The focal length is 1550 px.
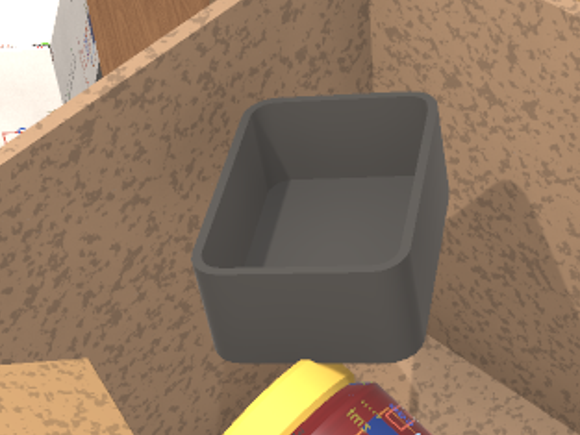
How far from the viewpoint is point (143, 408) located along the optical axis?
2.005ft

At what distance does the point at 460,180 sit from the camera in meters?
0.616

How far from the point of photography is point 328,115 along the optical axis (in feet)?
1.772

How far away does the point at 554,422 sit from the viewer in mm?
666

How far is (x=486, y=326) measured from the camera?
0.665 metres

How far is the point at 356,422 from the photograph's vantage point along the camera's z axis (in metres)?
0.469
